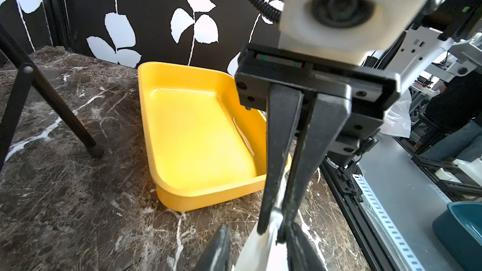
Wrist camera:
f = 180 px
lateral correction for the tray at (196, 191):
left
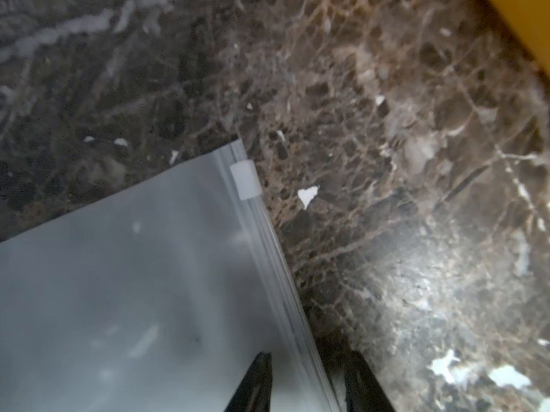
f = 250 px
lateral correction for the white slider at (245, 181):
left
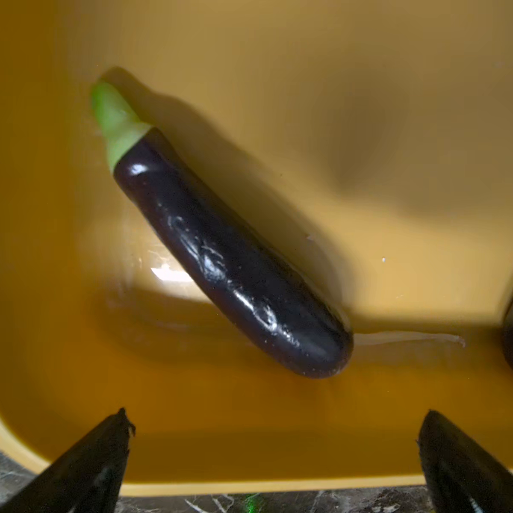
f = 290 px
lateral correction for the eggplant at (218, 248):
left
